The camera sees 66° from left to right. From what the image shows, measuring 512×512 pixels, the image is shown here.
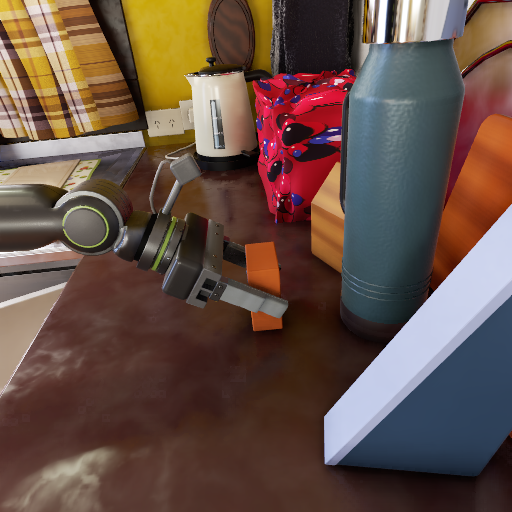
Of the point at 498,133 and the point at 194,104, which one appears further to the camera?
the point at 194,104

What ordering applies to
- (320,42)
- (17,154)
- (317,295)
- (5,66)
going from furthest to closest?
(17,154)
(5,66)
(320,42)
(317,295)

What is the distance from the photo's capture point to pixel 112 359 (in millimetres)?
438

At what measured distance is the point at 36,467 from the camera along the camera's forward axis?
0.335 metres

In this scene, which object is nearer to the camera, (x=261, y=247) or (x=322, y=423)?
(x=322, y=423)

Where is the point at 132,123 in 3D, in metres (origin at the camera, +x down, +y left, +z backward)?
(-0.392, 0.366, -1.160)

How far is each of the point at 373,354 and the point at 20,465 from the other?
1.130ft

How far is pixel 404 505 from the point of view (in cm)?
28.7

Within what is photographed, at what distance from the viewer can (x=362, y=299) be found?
1.338ft

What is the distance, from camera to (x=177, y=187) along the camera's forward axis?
39.3cm

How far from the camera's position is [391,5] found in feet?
0.913

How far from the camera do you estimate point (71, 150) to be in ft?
3.904

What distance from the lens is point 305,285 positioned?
1.730 feet

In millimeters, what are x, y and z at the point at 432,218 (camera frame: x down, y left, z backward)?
(-34, -159, -352)

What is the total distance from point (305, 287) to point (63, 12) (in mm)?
932

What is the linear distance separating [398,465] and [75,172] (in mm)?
1016

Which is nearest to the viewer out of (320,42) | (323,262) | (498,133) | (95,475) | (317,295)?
(95,475)

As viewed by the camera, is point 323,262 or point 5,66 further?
point 5,66

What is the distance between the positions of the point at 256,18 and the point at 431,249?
37.29 inches

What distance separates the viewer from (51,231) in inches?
14.60

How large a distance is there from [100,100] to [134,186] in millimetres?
320

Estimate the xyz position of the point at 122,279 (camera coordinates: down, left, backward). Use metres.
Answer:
(0.035, 0.196, -0.577)

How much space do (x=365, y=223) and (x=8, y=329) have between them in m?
0.618
